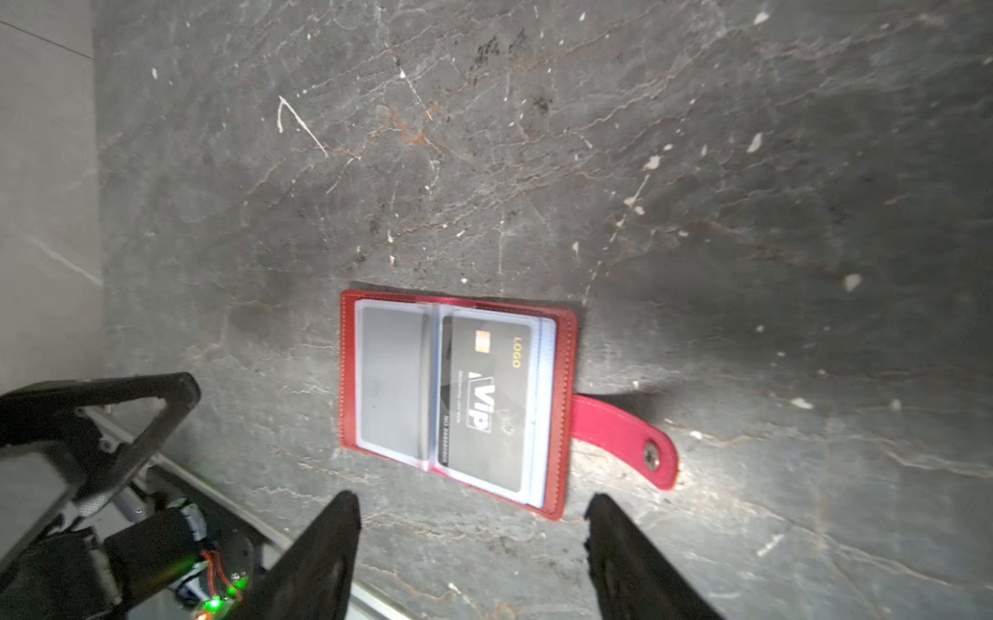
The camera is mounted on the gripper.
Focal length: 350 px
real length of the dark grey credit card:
86 mm
